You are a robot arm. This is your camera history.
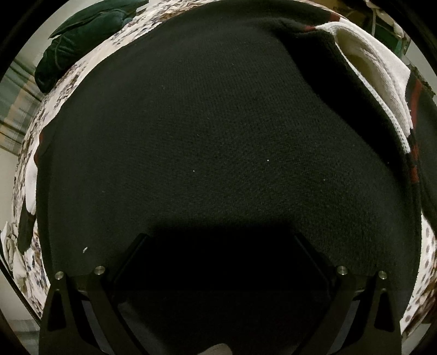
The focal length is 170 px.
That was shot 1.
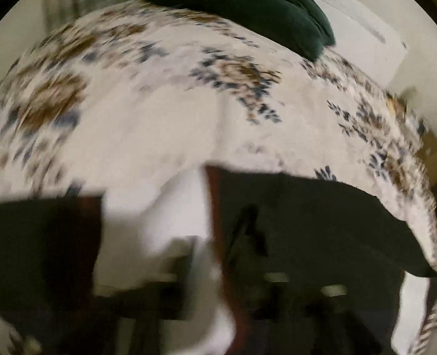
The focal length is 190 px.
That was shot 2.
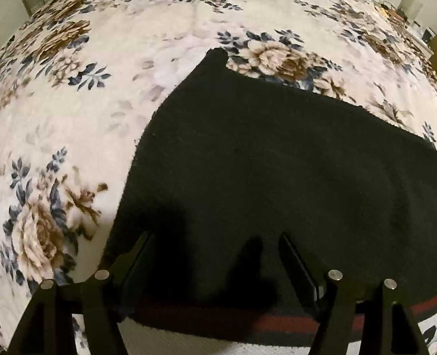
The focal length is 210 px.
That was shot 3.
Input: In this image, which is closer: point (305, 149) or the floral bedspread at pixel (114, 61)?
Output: point (305, 149)
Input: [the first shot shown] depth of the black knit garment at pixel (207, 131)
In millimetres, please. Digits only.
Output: 118
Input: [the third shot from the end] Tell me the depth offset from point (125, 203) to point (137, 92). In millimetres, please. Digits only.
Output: 26
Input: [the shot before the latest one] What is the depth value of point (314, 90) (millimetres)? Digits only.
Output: 372
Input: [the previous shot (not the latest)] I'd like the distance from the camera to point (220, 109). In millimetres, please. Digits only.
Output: 254
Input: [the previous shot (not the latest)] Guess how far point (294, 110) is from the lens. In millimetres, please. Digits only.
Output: 301
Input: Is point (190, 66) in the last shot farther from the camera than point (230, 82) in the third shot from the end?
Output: Yes.
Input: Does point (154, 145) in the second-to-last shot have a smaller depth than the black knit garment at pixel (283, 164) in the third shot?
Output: No.
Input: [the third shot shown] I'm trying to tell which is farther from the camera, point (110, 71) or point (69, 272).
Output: point (110, 71)
